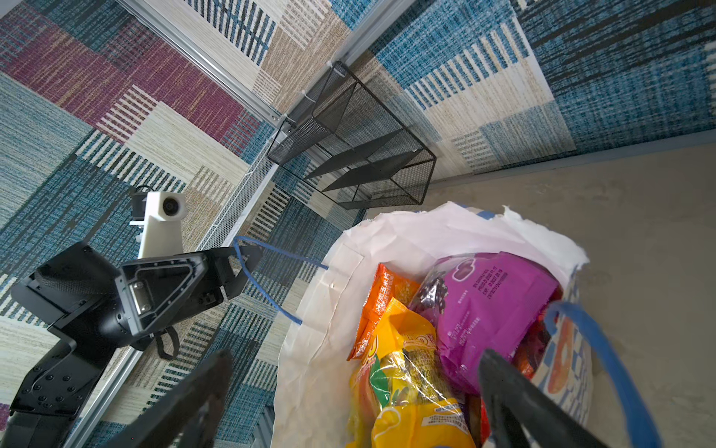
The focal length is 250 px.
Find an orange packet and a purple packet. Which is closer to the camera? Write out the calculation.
Orange packet: at (391, 285), depth ~ 34.6 cm
Purple packet: at (483, 294), depth ~ 25.6 cm
Compare the depths: 25.6 < 34.6
Answer: purple packet
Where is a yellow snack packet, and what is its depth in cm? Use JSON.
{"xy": [406, 406], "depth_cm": 23.8}
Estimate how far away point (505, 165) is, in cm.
56.0
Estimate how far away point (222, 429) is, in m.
0.728
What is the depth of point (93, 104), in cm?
59.2
